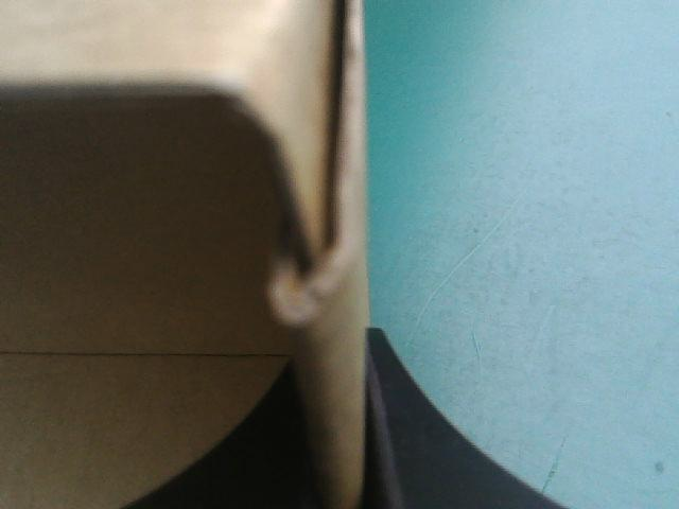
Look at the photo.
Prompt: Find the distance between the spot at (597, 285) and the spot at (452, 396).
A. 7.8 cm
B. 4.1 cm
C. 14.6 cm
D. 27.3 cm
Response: A

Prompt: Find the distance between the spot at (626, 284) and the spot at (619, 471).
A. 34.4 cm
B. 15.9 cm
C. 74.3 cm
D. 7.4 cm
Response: D

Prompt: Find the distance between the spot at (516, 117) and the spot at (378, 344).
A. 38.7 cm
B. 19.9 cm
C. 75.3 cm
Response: B

